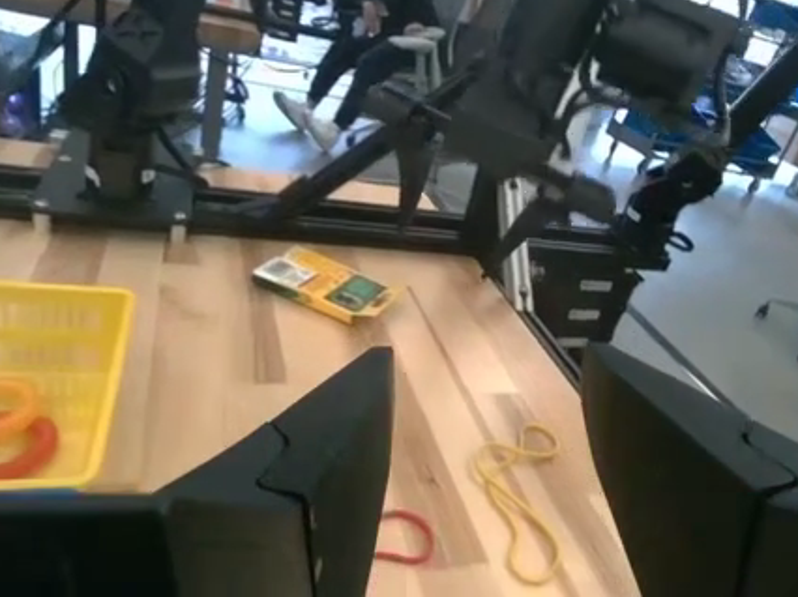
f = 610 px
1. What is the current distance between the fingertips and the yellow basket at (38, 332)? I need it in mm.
Approx. 348 mm
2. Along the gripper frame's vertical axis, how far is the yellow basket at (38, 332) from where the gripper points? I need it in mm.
Down by 102 mm
